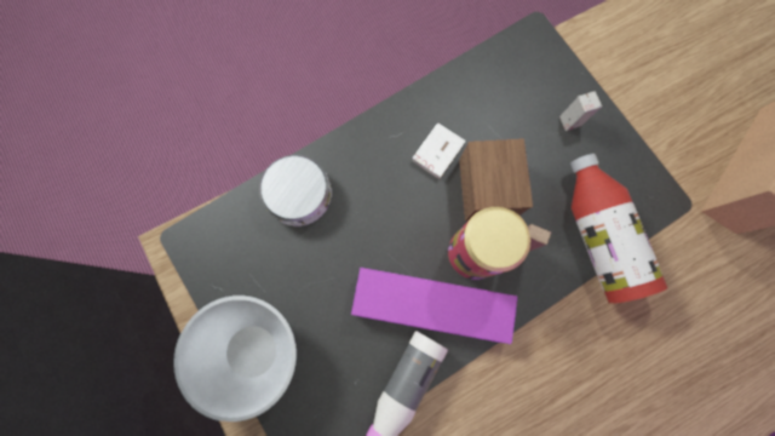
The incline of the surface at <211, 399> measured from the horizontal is 68 deg.
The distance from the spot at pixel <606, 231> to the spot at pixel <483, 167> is 15.8 centimeters.
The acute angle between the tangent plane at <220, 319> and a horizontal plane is 61 deg.
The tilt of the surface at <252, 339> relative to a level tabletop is 0 deg.
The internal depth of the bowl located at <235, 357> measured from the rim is 6.0 centimeters.
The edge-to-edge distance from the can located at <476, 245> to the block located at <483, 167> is 0.9 centimeters.
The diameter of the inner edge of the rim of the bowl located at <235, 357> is 12.1 centimeters.
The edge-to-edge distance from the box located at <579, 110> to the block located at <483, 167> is 8.6 centimeters.
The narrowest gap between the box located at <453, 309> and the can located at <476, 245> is 1.3 centimeters.
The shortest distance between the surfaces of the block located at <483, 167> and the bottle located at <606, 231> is 6.1 centimeters.
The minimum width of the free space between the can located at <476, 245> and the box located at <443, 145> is 7.3 centimeters.
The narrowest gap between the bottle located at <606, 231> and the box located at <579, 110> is 5.0 centimeters.
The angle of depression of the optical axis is 78 deg.
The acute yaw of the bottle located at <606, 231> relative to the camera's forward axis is 20 deg.
